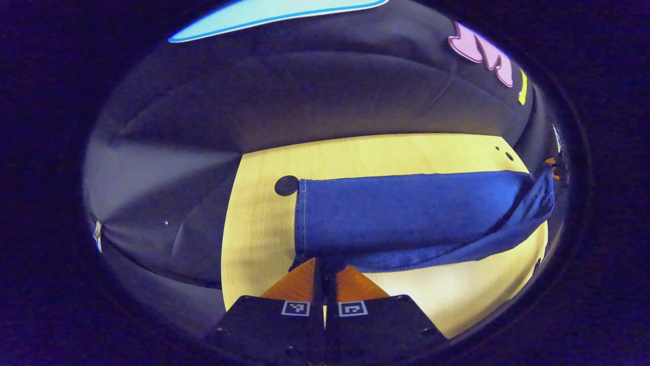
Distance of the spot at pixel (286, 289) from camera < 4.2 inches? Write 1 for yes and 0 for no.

1

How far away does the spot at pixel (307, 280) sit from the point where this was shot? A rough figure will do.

3 inches

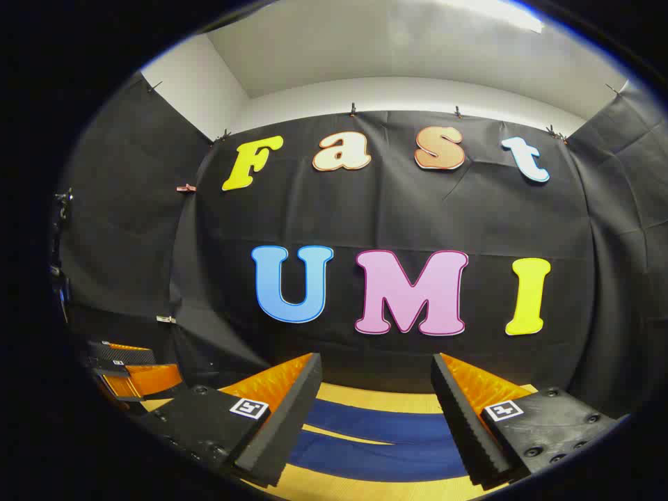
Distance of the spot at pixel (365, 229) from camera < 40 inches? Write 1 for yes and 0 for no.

1

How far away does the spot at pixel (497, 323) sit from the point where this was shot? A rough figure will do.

22 inches

